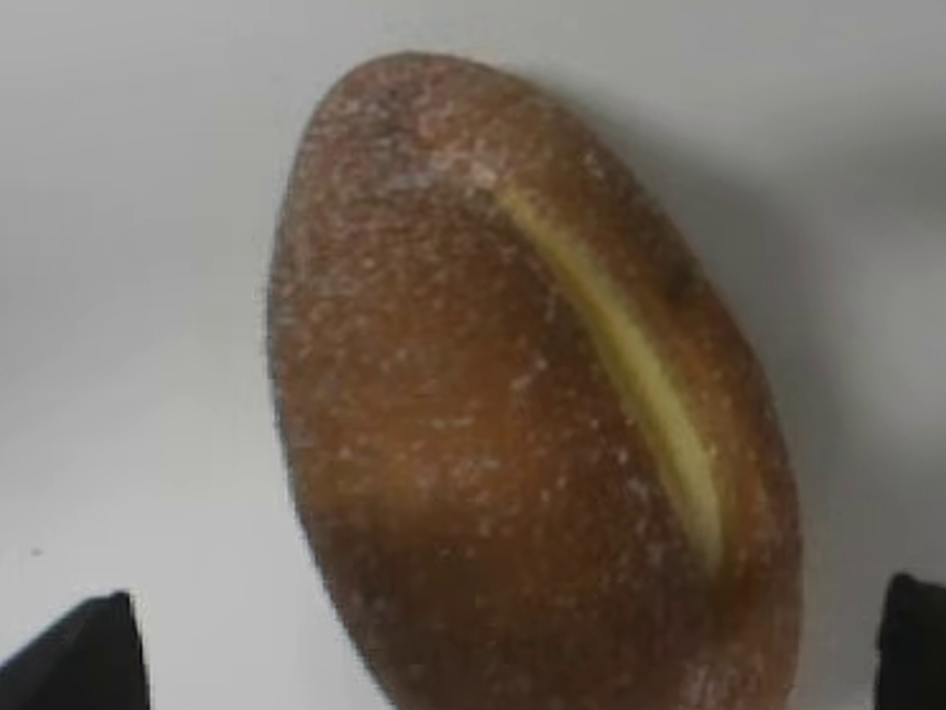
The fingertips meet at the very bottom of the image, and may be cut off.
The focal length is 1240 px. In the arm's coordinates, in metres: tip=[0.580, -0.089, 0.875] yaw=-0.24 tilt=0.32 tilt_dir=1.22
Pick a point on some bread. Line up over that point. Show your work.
Bread: pixel (542, 479)
Spot straight below the gripper: (499, 612)
Gap right in the picture ~ 0.005 m
Gap up in the picture ~ 0.016 m
Picture right, in the arm's axes = (cos(yaw), sin(yaw)) = (cos(-0.24), sin(-0.24)) = (0.971, -0.238)
Picture up, in the arm's axes = (-sin(yaw), cos(yaw)) = (0.238, 0.971)
Move = gap right * picture right + gap up * picture up = 0.005 * (0.971, -0.238) + 0.016 * (0.238, 0.971) = (0.009, 0.014) m
New position = tip + move = (0.580, -0.089) + (0.009, 0.014) = (0.589, -0.075) m
Length of the move = sqrt(0.009**2 + 0.014**2) = 0.017 m
Lined up before moving (within 0.02 m)? 0.017 < 0.02, so yes
